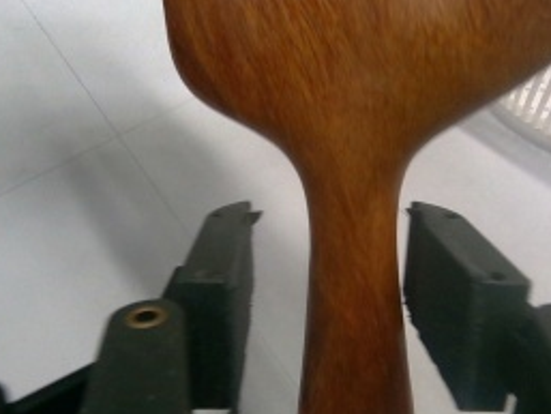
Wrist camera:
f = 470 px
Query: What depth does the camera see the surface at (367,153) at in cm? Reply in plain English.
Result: 8.8cm.
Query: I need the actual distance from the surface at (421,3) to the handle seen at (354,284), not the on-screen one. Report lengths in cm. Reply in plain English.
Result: 5.1cm
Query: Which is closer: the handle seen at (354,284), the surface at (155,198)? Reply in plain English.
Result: The handle seen at (354,284) sits closer.
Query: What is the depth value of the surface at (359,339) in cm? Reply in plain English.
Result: I'd say 8.3cm.
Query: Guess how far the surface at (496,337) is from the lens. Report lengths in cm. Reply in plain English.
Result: It's roughly 7.3cm from the lens.
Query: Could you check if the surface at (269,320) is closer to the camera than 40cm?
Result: yep
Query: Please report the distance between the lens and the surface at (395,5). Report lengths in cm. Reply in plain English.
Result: That's 8.2cm.
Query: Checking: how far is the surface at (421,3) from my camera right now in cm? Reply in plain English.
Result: It's roughly 8.2cm from the lens.
